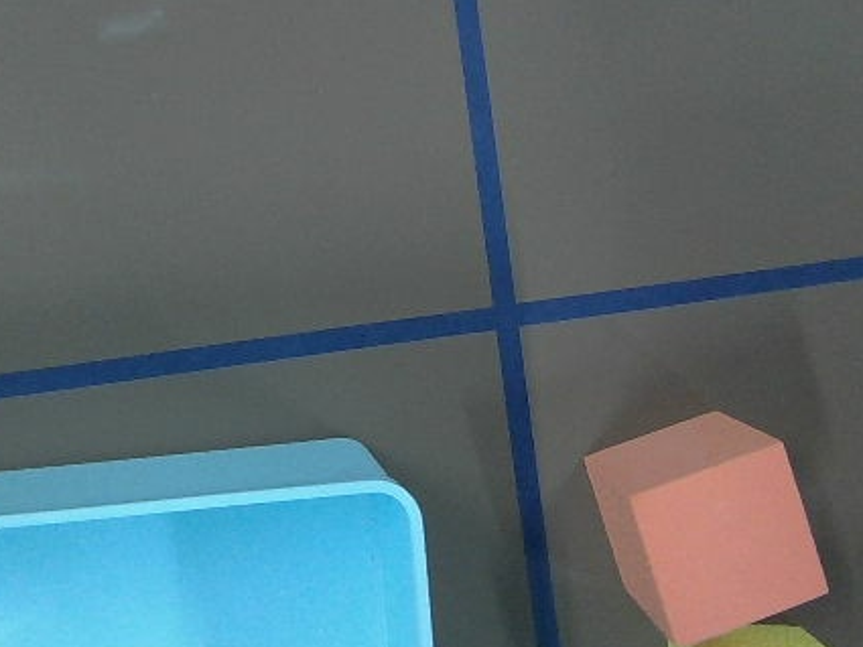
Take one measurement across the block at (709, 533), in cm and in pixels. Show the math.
True span ≈ 8.0 cm
Endpoints: (674, 427), (740, 625)
Span in pixels = √((740 − 674)² + (625 − 427)²) = 209 px
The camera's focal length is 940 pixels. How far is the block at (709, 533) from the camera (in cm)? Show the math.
Depth = focal length × true span / span in pixels = 940 × 8.0 / 209 = 36.0 cm
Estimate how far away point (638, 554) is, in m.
0.366
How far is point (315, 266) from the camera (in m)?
0.405
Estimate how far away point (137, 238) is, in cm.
40.0
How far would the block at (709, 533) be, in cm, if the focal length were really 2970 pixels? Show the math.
Depth = focal length × true span / span in pixels = 2970 × 8.0 / 209 = 113.7 cm
